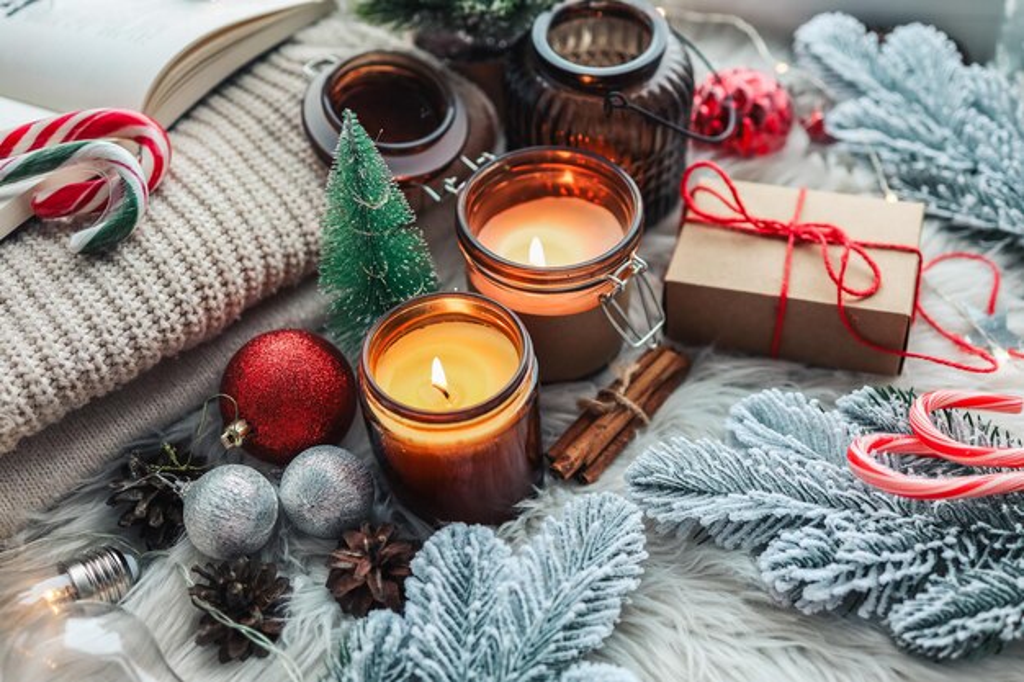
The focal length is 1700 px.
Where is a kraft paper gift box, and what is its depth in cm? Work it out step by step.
Pixel: (753, 280)
Edge pixels: (668, 277), (916, 283)
Span in the image = sqrt((916 - 668)**2 + (283 - 277)**2) = 248 px
Physical span ~ 12.5 cm
Distance = focal length * physical span / span in the image = 1700 * 12.5 / 248 = 85.7 cm
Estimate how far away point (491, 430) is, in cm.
76.8
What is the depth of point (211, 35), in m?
0.890
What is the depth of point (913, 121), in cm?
92.5
